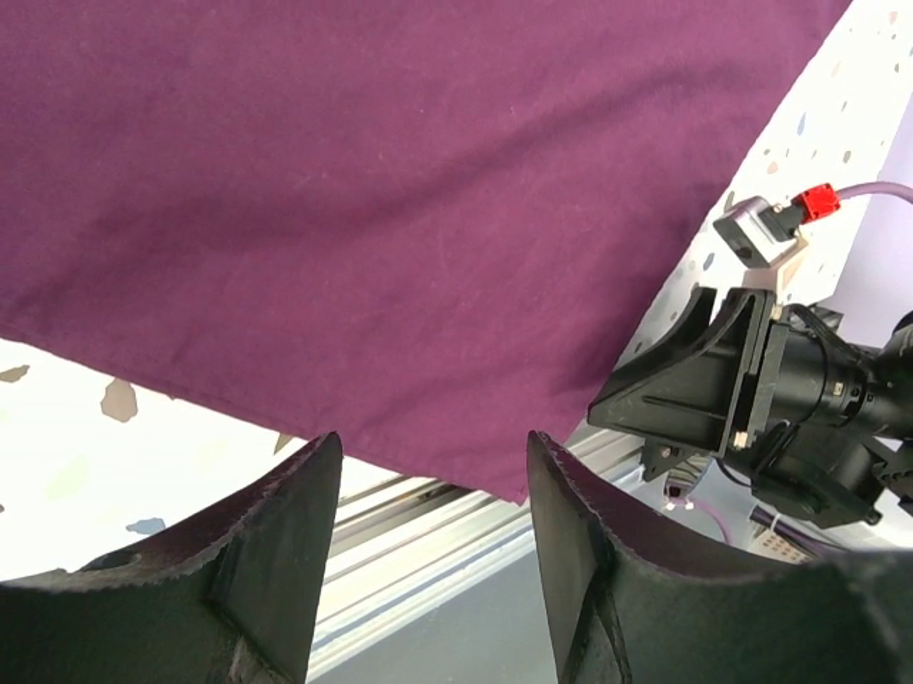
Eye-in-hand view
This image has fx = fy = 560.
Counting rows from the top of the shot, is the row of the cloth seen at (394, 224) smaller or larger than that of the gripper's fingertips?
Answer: Smaller.
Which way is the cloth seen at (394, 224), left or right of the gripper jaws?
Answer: Left.
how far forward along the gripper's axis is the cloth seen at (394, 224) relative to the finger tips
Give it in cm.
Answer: 12.2 cm.
